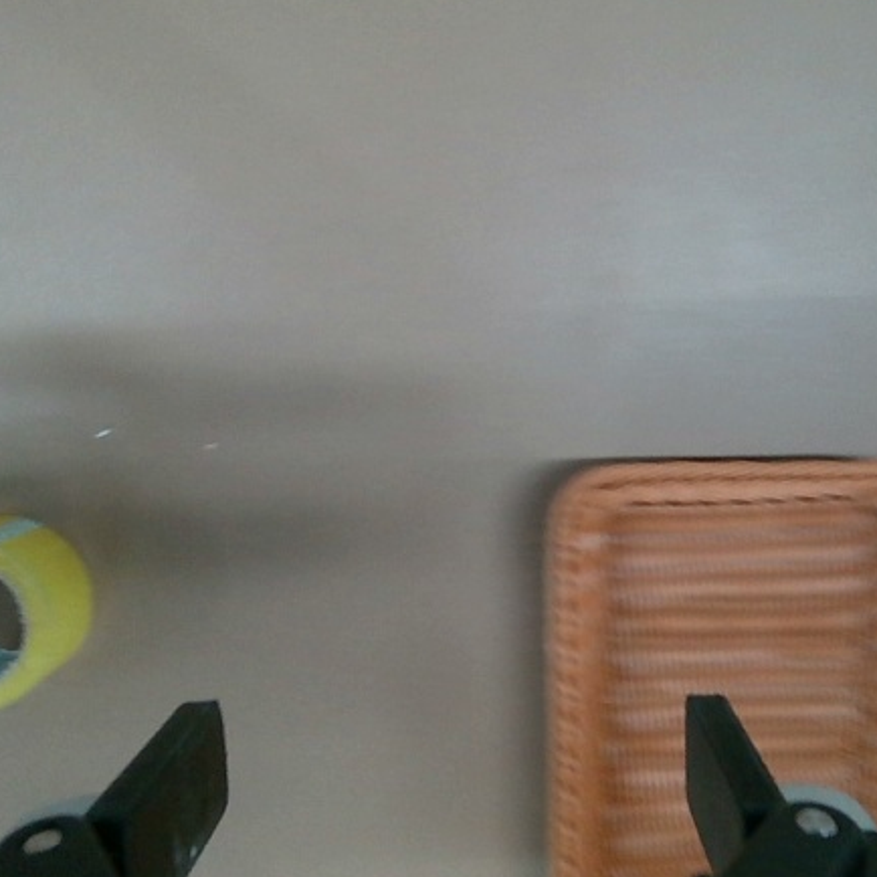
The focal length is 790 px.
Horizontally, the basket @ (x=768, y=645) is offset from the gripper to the right.
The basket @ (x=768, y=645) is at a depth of 51.2 centimetres.
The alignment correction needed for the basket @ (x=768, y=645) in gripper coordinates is 18.5 centimetres to the right and 12.3 centimetres down.
